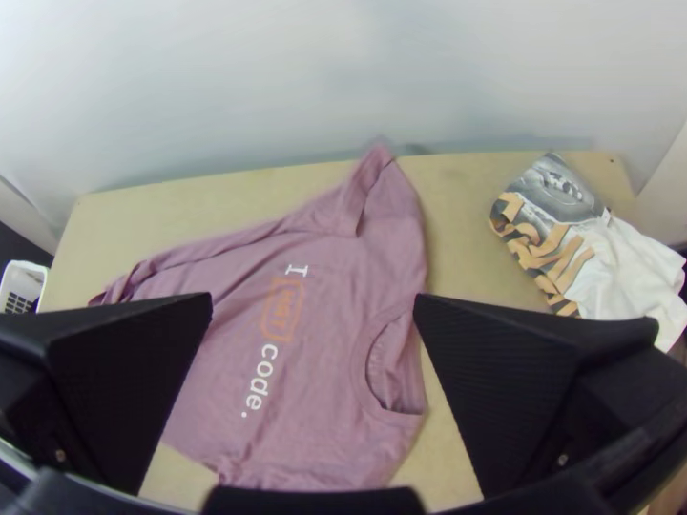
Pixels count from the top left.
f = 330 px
- How far back from the lens is the spot at pixel x=422, y=185? Roughly is fine. Say it as you would aloud.
- Forty-five centimetres.
- Report the depth value at the spot at pixel x=214, y=421. Roughly is fine. Say it as you would aloud.
- Thirty-seven centimetres.
- i need the depth for the spot at pixel x=229, y=422
Roughly is fine. Say it as you would aloud.
- Thirty-seven centimetres.
- Can you tell how far the spot at pixel x=287, y=14 is from the camera? Roughly is fine. Say it as you would aloud.
- Thirty-one centimetres.
- Which of the spot at pixel x=377, y=66 or the spot at pixel x=468, y=320 is the shorter distance from the camera?
- The spot at pixel x=468, y=320.
